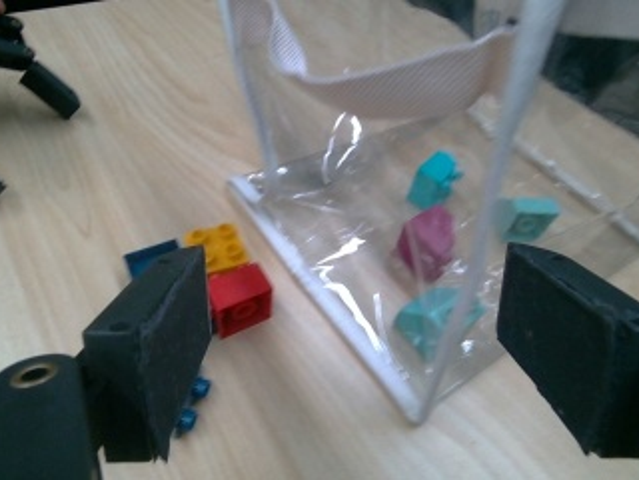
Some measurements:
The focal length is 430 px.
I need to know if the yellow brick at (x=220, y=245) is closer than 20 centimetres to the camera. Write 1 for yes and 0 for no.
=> 0
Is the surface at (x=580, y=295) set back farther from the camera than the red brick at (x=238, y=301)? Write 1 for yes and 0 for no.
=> 0
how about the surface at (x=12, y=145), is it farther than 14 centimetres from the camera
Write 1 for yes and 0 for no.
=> 1
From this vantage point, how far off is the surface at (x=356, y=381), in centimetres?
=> 23.1 centimetres
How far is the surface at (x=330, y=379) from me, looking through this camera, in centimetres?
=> 23.0 centimetres
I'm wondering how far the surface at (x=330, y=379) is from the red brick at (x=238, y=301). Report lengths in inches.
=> 2.5 inches
